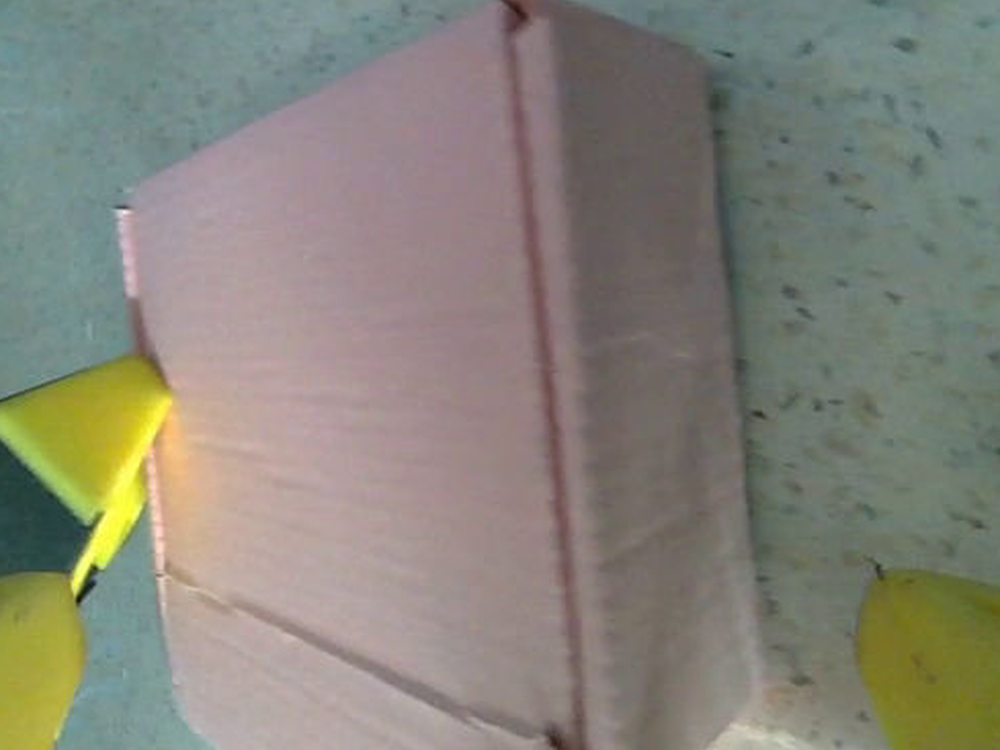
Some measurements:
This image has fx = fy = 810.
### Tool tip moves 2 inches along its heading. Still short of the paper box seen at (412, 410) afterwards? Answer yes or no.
no

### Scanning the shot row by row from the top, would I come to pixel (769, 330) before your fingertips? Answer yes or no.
yes

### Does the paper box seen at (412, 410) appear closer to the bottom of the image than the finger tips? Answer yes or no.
no

